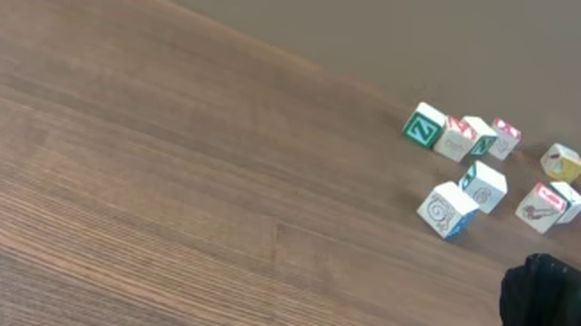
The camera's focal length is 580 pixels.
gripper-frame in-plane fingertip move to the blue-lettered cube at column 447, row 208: 16cm right / 22cm down
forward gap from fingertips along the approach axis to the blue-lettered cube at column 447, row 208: 29cm
